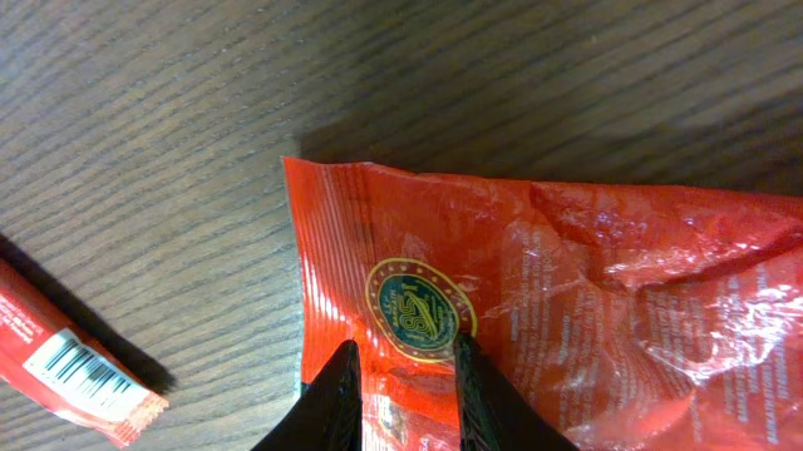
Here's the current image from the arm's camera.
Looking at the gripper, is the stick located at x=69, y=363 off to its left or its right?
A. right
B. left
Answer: B.
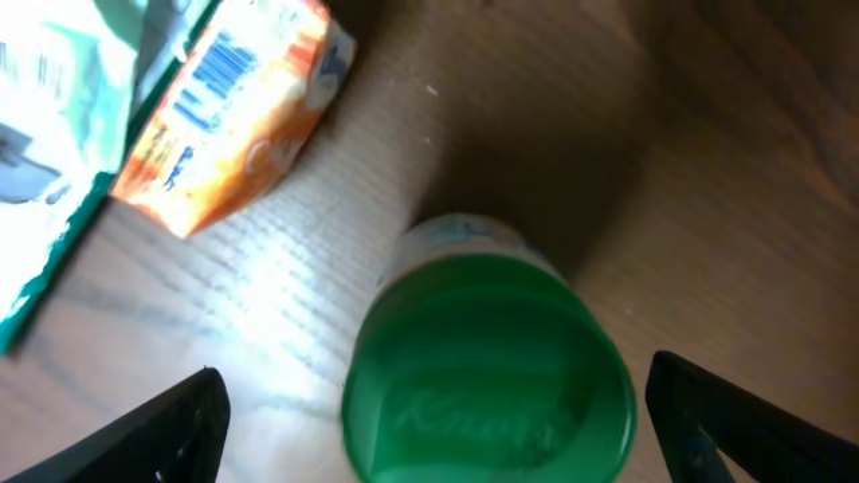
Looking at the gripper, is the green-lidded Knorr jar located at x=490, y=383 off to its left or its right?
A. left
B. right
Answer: B.
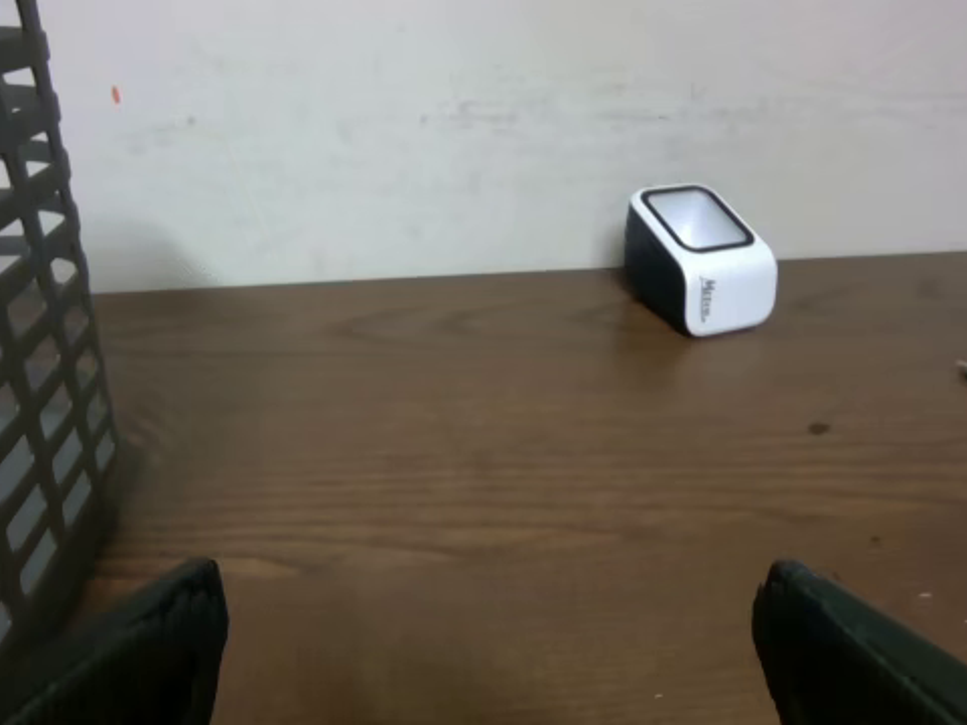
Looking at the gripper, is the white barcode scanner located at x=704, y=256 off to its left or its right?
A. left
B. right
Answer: B.
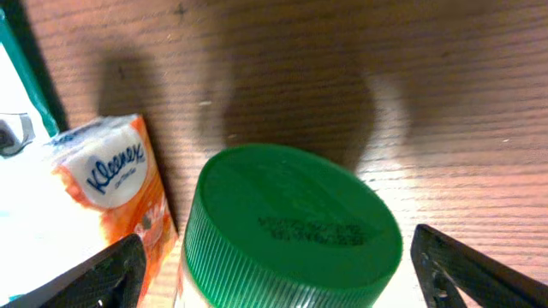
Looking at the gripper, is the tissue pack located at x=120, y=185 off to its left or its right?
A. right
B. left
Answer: B.
